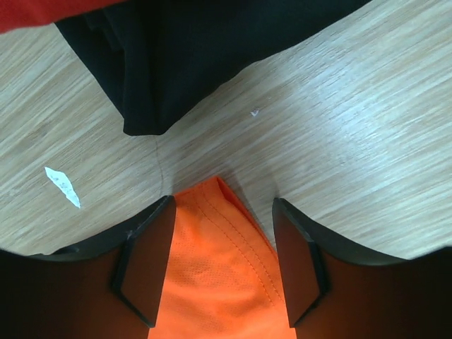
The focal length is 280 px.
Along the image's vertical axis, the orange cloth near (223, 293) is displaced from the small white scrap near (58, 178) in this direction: down.
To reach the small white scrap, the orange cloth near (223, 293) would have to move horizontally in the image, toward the left.
